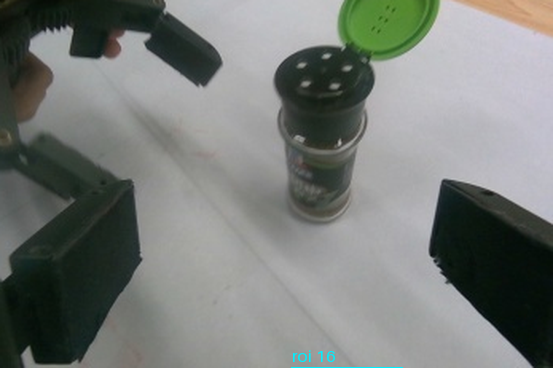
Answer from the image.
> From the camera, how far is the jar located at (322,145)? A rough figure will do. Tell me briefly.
I'd say 154 millimeters.
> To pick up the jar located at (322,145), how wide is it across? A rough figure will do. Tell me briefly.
Around 37 millimeters, I'd say.
